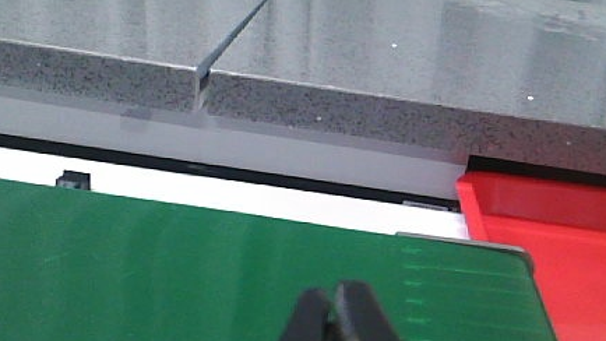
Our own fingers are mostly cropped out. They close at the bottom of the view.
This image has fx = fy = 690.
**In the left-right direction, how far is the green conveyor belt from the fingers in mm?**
left: 140 mm

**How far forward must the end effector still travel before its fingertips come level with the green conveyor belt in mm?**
around 168 mm

